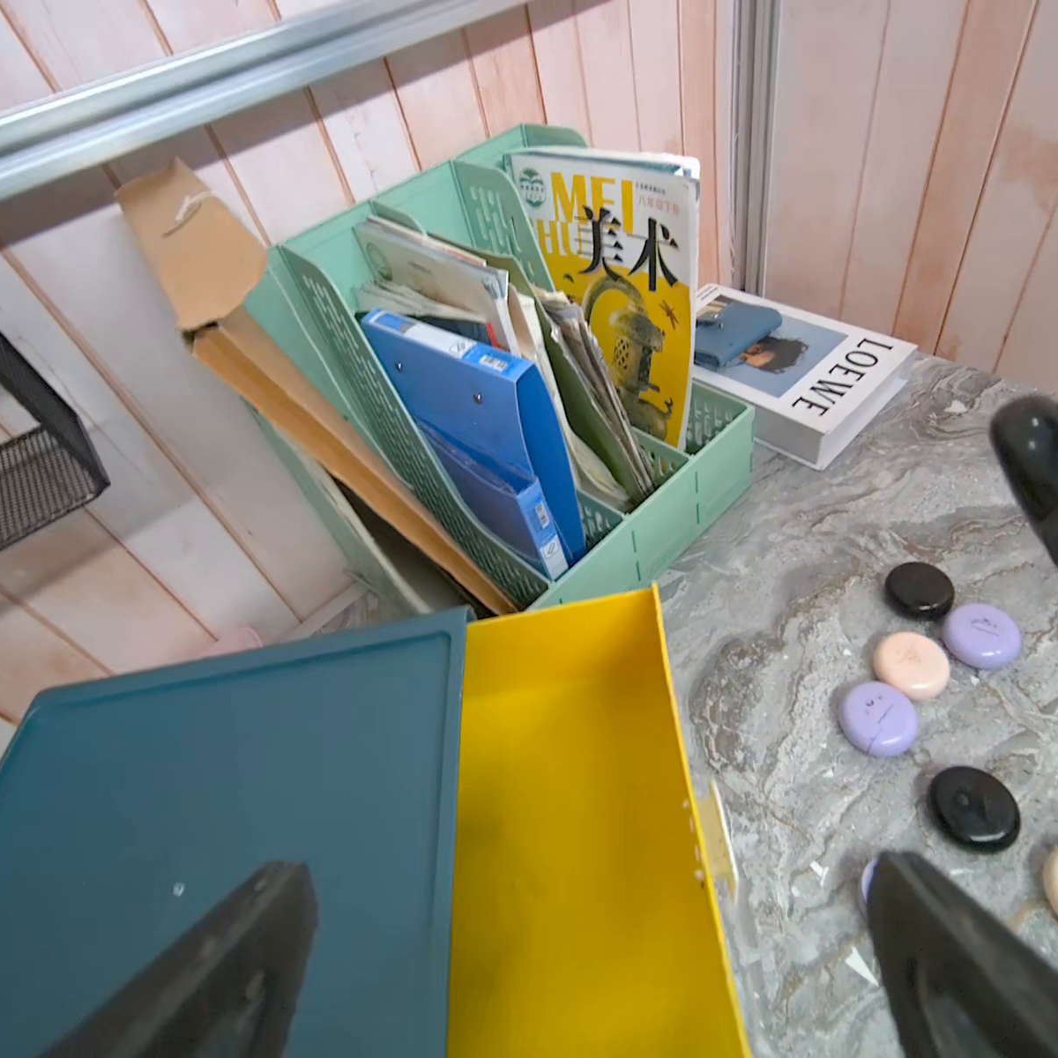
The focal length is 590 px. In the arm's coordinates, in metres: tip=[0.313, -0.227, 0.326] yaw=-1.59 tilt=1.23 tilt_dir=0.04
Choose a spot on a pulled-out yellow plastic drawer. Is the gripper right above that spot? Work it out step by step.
Pulled-out yellow plastic drawer: pixel (566, 732)
Spot straight below the gripper: (669, 1016)
Error right in the picture ≈ -0.039 m
Error up in the picture ≈ 0.102 m
Picture right, in the arm's axes = (cos(yaw), sin(yaw)) = (cos(-1.59), sin(-1.59)) = (-0.019, -1.000)
Picture up, in the arm's axes = (-sin(yaw), cos(yaw)) = (1.000, -0.019)
Move = error right × picture right + error up × picture up = -0.039 × (-0.019, -1.000) + 0.102 × (1.000, -0.019) = (0.103, 0.037) m
Target = tip + move = (0.313, -0.227) + (0.103, 0.037) = (0.416, -0.190) m
Distance to move = √(0.103² + 0.037²) = 0.109 m
Lined up (within 0.02 m)? 0.109 ≥ 0.02, so no
